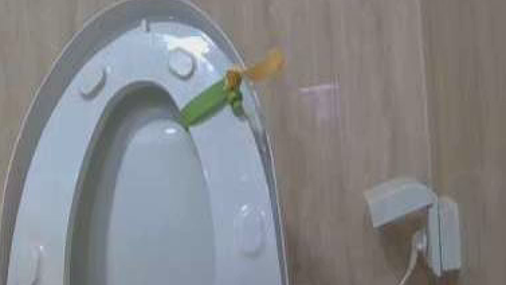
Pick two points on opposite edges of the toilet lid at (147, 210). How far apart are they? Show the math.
Real span ≈ 38.1 cm
Edge pixels: (0, 229), (276, 195)
Apparent span = √((276 − 0)² + (229 − 195)²) = 278 px
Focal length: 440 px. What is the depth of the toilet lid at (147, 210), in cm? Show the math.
Distance from the camera = focal length × real span / apparent span = 440 × 38.1 / 278 = 60.3 cm
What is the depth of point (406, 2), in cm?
90.0
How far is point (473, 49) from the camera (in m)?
0.65
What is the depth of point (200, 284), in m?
0.62
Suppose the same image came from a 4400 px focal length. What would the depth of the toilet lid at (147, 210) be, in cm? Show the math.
Distance from the camera = focal length × real span / apparent span = 4400 × 38.1 / 278 = 603.0 cm
